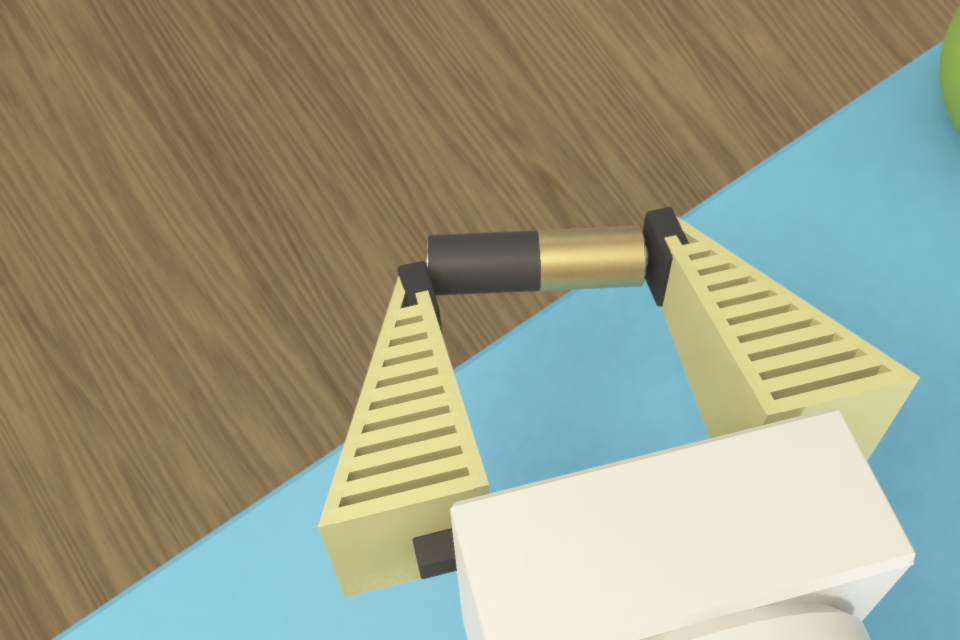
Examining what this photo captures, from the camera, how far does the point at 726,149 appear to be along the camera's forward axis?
49.88 inches

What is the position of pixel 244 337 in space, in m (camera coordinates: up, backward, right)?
(-0.021, -1.227, -0.281)

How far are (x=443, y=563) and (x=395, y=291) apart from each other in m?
0.061

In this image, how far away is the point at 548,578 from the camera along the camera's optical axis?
16.7 cm

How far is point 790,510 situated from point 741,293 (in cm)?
5.9

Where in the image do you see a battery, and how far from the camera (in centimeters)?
[537,260], 23.4 centimeters

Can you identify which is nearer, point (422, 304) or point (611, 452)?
point (422, 304)

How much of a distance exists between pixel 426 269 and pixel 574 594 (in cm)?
8.8

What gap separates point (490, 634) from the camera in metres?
0.162

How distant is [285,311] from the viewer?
123.3 centimetres

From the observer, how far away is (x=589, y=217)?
49.25 inches

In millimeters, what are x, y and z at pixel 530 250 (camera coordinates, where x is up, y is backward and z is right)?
(16, -234, 12)

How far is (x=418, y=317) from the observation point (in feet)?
0.724

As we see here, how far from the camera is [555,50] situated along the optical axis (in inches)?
51.32

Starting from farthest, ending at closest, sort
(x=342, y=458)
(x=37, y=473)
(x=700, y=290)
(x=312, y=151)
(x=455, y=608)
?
1. (x=312, y=151)
2. (x=37, y=473)
3. (x=455, y=608)
4. (x=700, y=290)
5. (x=342, y=458)

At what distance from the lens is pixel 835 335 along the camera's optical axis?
20.9 centimetres

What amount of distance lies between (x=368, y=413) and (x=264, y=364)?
3.424 feet

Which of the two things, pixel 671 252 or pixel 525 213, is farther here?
pixel 525 213
